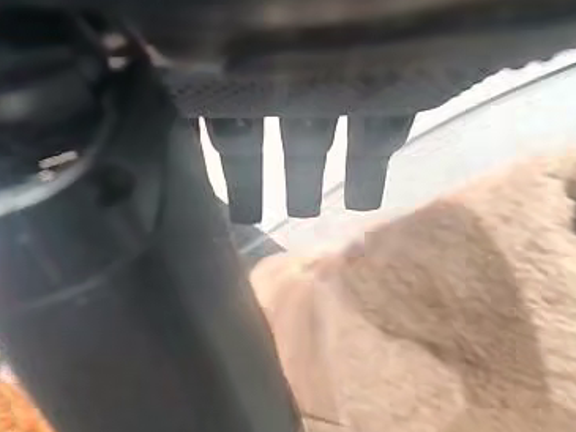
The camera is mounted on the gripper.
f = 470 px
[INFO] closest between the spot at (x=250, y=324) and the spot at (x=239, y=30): The spot at (x=239, y=30).
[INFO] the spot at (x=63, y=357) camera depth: 60 mm.
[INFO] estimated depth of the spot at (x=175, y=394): 67 mm.
